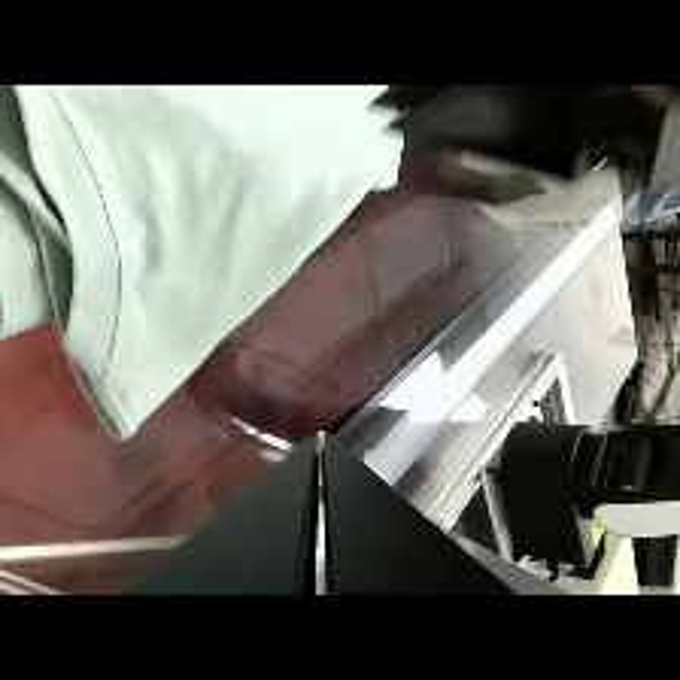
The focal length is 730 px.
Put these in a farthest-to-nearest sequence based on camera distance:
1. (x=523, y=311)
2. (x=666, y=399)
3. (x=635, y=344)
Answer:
(x=666, y=399) → (x=635, y=344) → (x=523, y=311)

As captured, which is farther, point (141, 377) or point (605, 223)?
point (605, 223)

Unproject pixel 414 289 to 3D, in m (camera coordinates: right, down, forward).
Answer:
(0.088, -0.056, 0.662)

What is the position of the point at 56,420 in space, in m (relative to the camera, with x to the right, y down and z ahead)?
(-0.137, 0.036, 0.383)

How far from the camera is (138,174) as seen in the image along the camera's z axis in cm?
40.1

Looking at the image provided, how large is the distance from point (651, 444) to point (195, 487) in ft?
2.09

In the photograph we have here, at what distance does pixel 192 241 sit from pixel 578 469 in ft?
1.44

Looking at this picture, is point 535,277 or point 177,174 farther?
point 535,277

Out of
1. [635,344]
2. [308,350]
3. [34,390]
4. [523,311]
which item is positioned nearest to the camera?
[34,390]

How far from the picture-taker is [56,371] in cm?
38.2

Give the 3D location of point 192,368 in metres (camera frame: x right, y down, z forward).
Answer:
(-0.075, 0.010, 0.441)

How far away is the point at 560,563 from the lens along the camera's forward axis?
2.415 feet

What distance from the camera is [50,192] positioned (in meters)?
0.35

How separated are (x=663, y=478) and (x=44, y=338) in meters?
0.54

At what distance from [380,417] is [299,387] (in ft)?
0.34

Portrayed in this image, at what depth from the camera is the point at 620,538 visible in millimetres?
974

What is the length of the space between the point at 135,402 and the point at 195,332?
6.0 centimetres

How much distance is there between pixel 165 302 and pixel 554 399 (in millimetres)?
566

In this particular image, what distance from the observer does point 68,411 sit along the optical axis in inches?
15.29

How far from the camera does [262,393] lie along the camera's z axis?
50.6 cm

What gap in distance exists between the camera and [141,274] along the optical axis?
40.3 centimetres

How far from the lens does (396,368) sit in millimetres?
641
